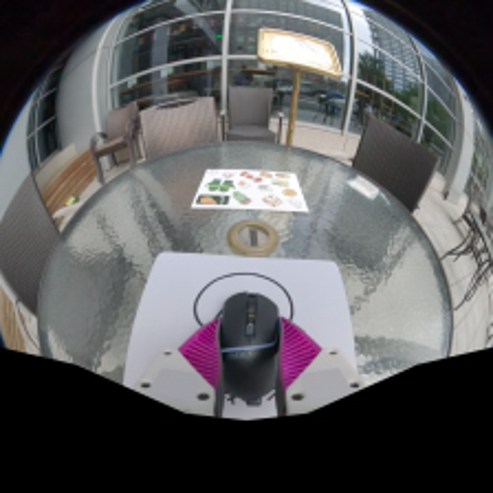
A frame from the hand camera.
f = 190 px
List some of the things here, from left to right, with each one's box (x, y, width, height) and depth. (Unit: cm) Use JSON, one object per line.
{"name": "brown wicker chair", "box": [90, 101, 49, 84], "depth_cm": 186.6}
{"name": "white mat", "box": [123, 253, 234, 134], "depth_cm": 20.1}
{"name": "brown wicker chair", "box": [141, 97, 77, 64], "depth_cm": 96.1}
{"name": "sticker sheet", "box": [191, 169, 117, 44], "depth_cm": 38.7}
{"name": "brown wicker chair", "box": [222, 86, 62, 57], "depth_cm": 182.2}

